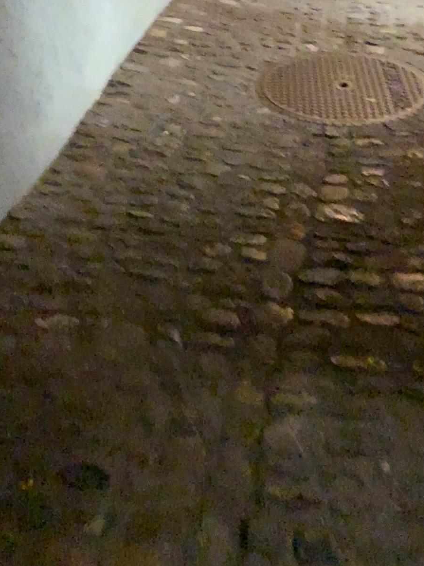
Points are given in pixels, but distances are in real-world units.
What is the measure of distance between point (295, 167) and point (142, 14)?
4.53ft

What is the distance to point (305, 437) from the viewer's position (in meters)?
1.58

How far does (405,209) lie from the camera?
2.26 metres

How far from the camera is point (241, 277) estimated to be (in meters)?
2.01

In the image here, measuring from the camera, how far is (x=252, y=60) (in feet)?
10.7

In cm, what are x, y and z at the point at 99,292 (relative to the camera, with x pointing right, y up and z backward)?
(-29, -2, -195)

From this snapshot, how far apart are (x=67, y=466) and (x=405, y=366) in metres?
0.77

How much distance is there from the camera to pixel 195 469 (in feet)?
5.01

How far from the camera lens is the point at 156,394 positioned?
5.52 ft

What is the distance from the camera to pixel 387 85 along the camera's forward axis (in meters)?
3.03

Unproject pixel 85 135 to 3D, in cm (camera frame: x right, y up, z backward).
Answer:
(-45, 52, -264)

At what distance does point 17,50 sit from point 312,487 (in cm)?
150

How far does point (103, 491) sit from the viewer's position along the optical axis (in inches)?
58.5

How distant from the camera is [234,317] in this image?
189 cm

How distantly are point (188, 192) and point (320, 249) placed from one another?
1.61ft

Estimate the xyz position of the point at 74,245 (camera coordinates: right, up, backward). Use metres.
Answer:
(-0.38, 0.10, -2.10)

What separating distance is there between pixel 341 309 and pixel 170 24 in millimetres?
2130
